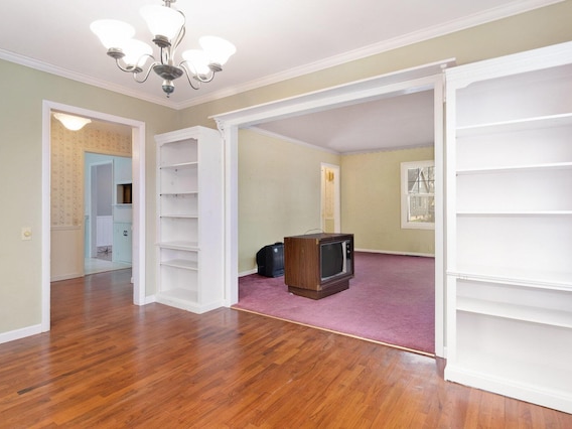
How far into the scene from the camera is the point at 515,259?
2.31 meters

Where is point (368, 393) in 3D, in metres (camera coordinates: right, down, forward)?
(0.54, 1.17, 2.13)

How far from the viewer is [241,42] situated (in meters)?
2.82

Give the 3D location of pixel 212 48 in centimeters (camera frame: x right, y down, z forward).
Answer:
(-45, -101, 198)

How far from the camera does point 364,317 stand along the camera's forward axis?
11.6 ft

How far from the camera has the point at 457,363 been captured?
2.29 meters

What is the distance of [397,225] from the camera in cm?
798

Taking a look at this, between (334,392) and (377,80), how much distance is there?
8.07 feet

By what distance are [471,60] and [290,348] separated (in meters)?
2.72

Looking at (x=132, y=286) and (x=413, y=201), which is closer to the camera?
(x=132, y=286)

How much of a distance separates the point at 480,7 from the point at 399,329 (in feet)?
9.10

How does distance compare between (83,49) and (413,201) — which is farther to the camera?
(413,201)

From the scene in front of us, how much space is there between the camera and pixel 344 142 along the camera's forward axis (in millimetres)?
7263

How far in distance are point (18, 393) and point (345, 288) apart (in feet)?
12.1

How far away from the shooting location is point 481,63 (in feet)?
6.96

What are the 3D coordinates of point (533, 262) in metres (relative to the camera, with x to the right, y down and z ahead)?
(1.71, 0.33, 2.26)

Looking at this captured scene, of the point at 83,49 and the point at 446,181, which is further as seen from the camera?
the point at 83,49

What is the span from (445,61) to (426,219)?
576 cm

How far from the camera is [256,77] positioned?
3.56 m

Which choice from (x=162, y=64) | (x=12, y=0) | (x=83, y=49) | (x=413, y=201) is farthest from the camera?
(x=413, y=201)

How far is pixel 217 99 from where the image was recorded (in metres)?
4.12

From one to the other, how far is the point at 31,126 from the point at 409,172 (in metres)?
7.21

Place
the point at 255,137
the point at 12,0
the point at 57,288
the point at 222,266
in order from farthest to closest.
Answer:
the point at 255,137 > the point at 57,288 > the point at 222,266 > the point at 12,0
